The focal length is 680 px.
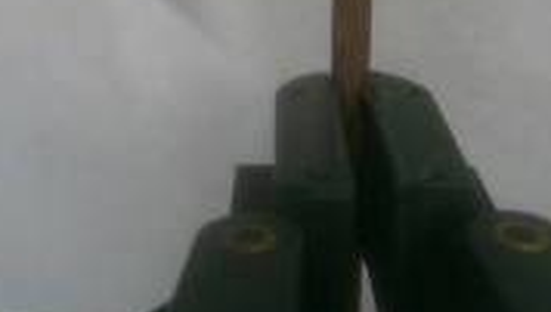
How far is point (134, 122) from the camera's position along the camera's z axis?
0.13 m

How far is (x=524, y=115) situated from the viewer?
0.13 m

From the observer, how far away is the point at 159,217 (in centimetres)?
13.1

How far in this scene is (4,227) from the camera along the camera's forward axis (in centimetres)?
13.2

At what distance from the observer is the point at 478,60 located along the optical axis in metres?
0.13

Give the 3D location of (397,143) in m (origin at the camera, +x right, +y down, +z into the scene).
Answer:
(0.014, -0.002, 0.080)

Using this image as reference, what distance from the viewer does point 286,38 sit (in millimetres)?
127

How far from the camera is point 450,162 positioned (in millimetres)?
77

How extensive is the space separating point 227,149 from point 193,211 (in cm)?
1.4

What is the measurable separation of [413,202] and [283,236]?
0.01m

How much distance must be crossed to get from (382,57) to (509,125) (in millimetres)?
27

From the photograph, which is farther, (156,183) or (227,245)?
(156,183)

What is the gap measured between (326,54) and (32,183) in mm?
61

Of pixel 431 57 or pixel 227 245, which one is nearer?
pixel 227 245

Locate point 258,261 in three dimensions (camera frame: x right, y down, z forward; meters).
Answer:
(-0.002, 0.010, 0.066)

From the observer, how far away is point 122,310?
0.436 ft

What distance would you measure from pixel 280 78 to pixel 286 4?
0.01 m

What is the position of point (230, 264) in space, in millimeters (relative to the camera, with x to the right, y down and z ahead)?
(-4, 10, 65)

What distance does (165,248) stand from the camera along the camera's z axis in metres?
0.13

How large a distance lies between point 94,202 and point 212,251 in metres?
0.07
